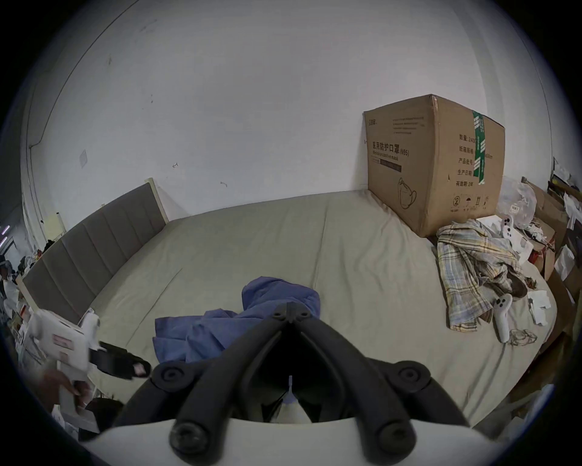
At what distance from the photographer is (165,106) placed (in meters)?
0.73

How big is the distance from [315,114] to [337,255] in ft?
2.60

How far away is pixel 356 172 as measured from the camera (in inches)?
38.39

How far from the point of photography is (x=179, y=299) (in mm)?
429

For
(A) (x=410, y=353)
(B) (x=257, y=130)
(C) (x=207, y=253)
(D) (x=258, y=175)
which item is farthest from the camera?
(D) (x=258, y=175)

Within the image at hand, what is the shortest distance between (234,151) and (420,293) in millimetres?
1093

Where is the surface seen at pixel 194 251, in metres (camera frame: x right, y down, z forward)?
(-0.418, 0.076, 0.670)

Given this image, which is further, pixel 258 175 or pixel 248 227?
pixel 258 175

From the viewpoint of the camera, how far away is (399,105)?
0.46 m

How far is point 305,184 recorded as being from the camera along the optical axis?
40.39 inches

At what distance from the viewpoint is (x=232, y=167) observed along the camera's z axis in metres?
0.98

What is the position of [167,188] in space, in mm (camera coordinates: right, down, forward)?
(-908, -330, 1033)

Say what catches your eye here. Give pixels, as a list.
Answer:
- plaid garment (466, 270)
- grey headboard (94, 239)
- shirt (220, 331)

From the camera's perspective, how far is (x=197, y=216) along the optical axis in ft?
3.56

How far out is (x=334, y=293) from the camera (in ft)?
1.29

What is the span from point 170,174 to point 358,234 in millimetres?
1238

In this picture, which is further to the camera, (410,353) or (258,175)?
(258,175)

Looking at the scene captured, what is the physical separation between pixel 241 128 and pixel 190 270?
2.651 feet
